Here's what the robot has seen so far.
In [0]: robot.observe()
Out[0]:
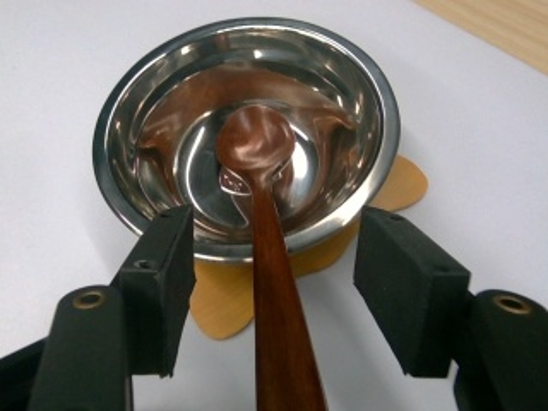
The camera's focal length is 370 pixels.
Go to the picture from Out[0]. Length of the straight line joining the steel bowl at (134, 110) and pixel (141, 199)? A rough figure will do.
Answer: 5 centimetres
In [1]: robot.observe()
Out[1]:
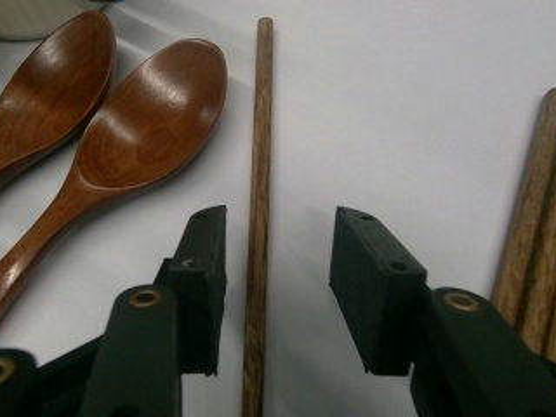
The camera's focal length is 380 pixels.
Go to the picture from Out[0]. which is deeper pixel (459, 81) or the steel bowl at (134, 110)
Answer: pixel (459, 81)
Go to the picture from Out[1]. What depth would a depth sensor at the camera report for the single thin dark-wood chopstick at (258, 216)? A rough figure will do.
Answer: 12 centimetres
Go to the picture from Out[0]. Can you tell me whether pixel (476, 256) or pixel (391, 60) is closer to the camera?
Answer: pixel (476, 256)
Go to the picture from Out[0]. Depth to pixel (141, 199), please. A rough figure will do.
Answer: 16 centimetres
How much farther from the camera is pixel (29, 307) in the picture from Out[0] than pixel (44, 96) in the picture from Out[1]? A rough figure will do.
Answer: 4 centimetres
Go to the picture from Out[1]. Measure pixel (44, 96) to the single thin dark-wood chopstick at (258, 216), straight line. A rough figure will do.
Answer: 10 centimetres
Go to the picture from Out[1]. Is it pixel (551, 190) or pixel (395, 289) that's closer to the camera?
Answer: pixel (395, 289)
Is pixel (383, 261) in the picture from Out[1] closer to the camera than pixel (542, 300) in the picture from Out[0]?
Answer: yes
